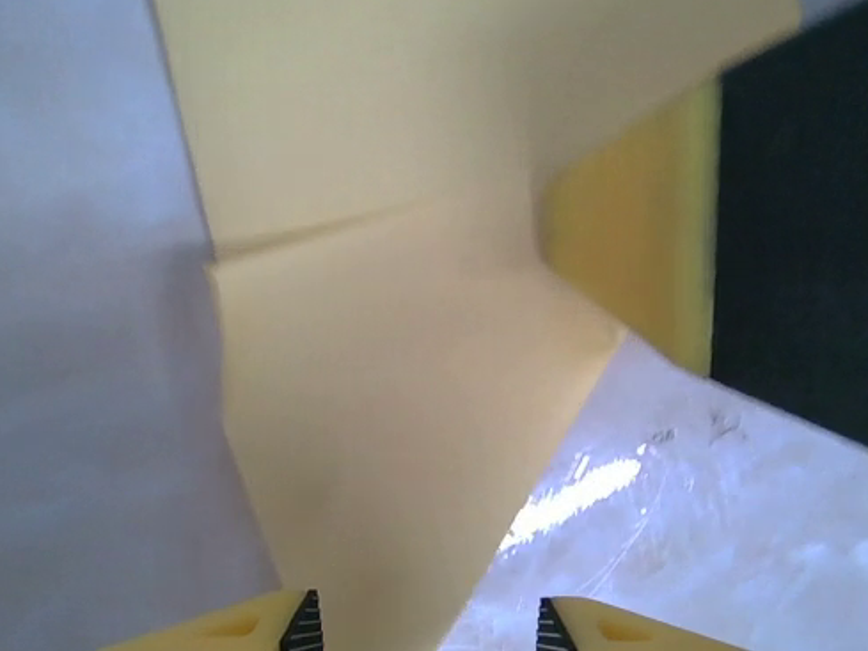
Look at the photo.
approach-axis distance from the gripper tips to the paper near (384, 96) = 2.4 inches
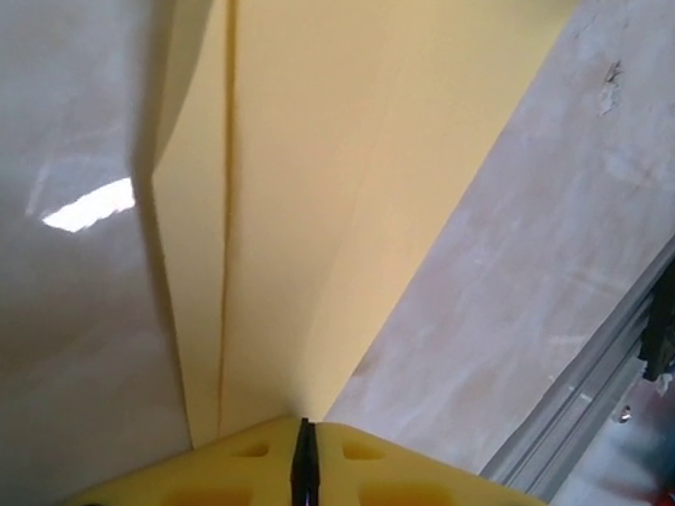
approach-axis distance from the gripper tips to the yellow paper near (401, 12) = 0.5 inches
